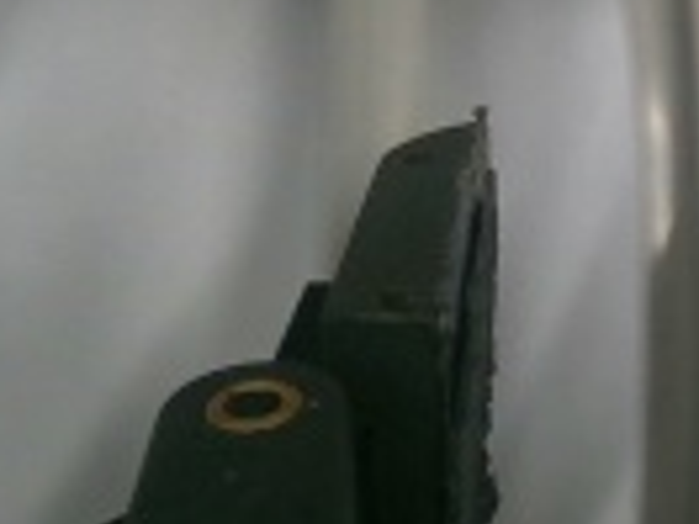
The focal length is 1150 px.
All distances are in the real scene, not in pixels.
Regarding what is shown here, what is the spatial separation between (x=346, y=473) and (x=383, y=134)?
0.062 metres

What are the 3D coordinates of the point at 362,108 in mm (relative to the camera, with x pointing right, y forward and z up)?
(2, 124, 17)

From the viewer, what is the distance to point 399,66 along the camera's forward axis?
4.94 inches

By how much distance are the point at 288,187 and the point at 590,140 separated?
0.039 metres

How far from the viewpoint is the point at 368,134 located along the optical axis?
12.3cm

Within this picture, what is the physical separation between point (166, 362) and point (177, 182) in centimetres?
2.2

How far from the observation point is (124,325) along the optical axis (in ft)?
0.470

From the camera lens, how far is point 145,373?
0.465 ft

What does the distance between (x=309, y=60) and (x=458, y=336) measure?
7.8 centimetres

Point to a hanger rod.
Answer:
(680,172)

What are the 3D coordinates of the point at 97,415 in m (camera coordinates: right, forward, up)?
(-0.028, 0.141, -0.017)

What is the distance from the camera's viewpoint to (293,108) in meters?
0.149

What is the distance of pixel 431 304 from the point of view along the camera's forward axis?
0.076 meters

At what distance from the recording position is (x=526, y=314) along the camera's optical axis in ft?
0.464

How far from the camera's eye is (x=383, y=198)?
9.0cm
